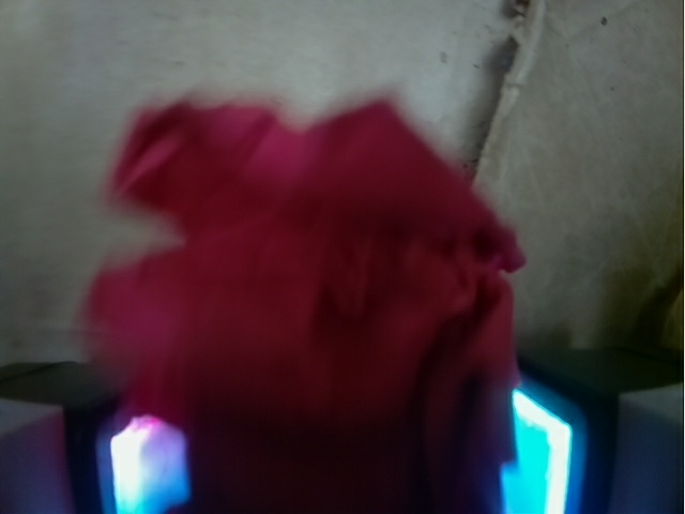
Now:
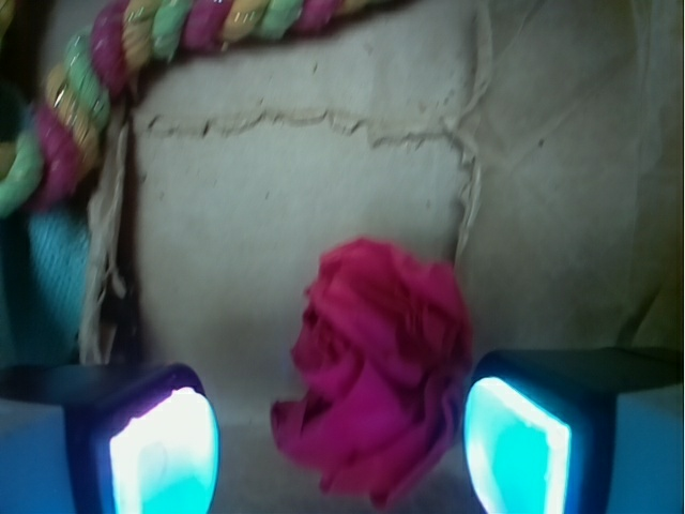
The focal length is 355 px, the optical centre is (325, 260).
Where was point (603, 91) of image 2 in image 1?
out of view
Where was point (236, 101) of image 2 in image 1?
out of view
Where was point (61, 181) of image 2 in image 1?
out of view
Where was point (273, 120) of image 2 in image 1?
out of view
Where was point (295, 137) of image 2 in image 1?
out of view
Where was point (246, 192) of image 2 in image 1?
out of view
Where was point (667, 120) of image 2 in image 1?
out of view
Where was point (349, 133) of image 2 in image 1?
out of view
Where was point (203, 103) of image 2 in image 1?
out of view
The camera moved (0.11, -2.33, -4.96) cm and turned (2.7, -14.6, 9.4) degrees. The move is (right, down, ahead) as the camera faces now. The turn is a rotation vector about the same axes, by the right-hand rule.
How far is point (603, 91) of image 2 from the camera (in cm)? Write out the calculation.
Match in image 1: out of view, so can't triangulate
Depth ≈ 9.6 cm
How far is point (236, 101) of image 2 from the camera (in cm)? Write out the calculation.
Match in image 1: out of view, so can't triangulate
Depth ≈ 10.9 cm
